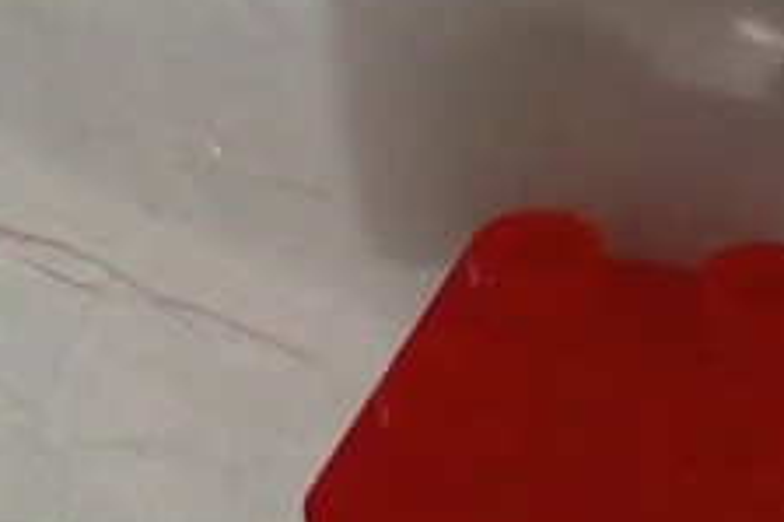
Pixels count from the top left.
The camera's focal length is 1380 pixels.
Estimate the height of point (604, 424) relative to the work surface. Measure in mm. ~19 mm
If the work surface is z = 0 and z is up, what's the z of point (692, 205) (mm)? ~0 mm
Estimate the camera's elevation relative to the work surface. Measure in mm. ~84 mm
